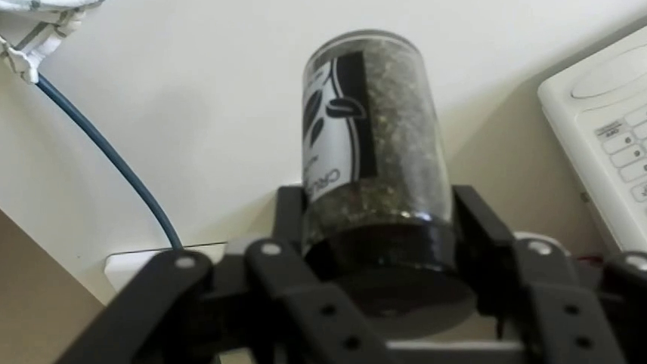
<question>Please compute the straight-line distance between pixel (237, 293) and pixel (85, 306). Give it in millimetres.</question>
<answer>872 millimeters.</answer>
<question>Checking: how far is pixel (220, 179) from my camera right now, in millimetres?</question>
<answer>512 millimeters.</answer>
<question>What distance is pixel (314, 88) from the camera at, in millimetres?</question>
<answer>180 millimeters.</answer>
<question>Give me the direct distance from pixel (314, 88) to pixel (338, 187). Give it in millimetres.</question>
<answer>46 millimeters.</answer>
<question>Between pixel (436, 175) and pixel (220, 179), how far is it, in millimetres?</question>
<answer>382 millimeters.</answer>
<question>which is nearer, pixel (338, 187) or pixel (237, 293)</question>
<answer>Pixel (237, 293).</answer>
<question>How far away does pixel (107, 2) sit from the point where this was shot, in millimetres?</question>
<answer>373 millimeters.</answer>
